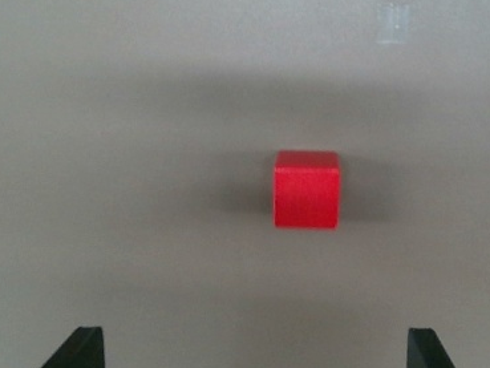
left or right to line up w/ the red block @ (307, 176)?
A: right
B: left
A: right
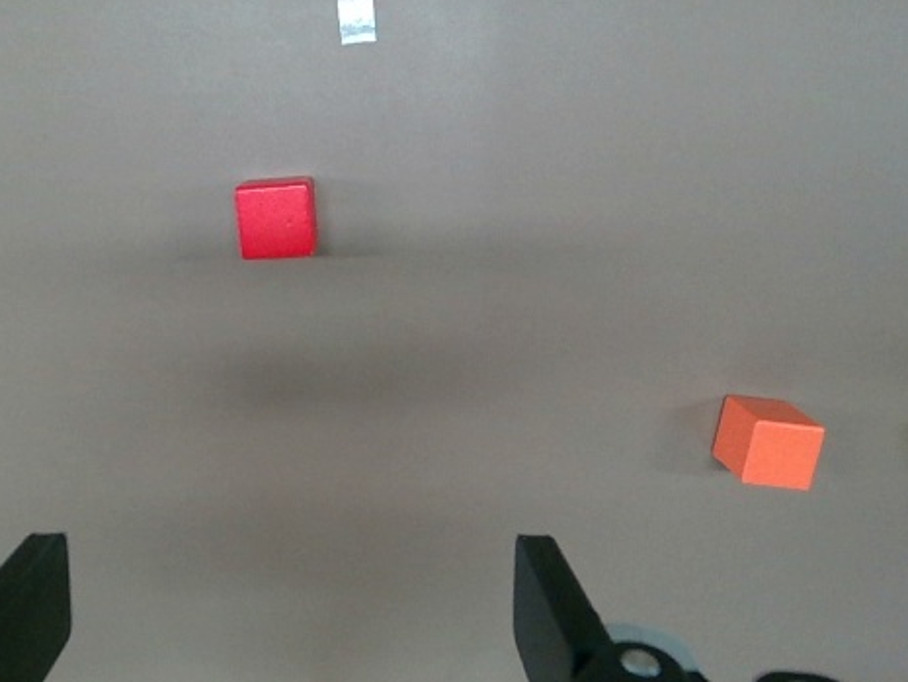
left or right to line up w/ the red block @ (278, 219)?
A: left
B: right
A: left
